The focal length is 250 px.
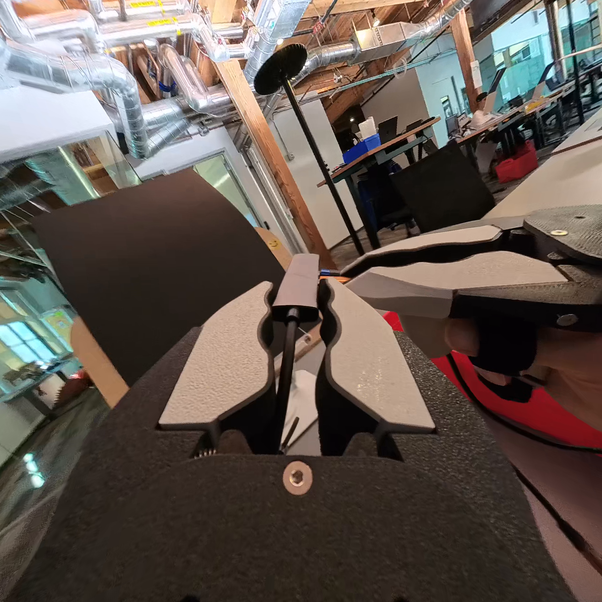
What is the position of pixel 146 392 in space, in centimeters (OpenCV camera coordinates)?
(-4.3, 2.5, 6.9)

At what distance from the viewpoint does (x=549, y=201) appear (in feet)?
2.82

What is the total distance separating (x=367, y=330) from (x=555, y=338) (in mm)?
88

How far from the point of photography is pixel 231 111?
3.06 meters

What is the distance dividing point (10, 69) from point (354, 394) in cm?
308.2

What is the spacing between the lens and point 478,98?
3.57 metres

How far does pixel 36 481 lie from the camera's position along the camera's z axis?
8.185ft

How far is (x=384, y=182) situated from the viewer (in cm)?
298.3

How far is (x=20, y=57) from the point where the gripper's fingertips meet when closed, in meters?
2.97

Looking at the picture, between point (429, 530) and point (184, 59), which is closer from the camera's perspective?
point (429, 530)

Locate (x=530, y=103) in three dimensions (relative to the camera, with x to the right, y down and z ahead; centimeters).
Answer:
(334.4, -288.2, 368.8)

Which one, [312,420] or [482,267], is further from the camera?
[312,420]

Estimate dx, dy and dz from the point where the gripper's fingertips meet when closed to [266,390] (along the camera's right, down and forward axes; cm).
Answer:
(-0.8, 3.4, -7.3)

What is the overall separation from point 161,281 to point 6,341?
277.78 inches

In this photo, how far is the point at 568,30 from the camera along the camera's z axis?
12.714ft

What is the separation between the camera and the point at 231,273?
425mm

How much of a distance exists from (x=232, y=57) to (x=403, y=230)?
10.635 feet

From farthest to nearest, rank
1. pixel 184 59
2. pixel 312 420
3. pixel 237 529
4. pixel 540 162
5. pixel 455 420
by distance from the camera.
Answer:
pixel 540 162 → pixel 184 59 → pixel 312 420 → pixel 455 420 → pixel 237 529

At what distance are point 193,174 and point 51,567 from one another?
58.8 centimetres

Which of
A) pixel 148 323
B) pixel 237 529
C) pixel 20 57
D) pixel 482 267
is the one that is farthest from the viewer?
pixel 20 57

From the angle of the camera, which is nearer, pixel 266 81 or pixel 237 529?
pixel 237 529

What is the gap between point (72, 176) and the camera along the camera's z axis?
130.30 inches

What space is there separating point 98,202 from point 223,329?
0.52 meters

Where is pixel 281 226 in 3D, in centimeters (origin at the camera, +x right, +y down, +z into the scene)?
(-37.7, -144.9, 493.7)

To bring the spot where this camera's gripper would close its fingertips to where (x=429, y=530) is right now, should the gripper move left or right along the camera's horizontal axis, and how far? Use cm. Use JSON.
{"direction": "right", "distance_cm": 2.3}

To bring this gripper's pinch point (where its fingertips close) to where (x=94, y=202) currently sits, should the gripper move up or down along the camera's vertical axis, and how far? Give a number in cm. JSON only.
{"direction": "up", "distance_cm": 16.7}

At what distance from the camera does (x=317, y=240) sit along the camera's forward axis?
3.18 metres
